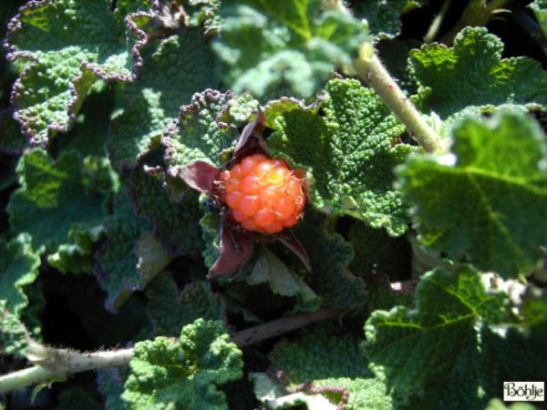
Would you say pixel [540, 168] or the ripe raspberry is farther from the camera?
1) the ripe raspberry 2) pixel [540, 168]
1) the ripe raspberry
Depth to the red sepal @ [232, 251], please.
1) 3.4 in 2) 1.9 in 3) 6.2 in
3) 6.2 in
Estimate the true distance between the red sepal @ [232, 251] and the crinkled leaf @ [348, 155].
0.9 in
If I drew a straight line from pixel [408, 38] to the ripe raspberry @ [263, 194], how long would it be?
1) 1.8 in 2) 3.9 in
1) 1.8 in
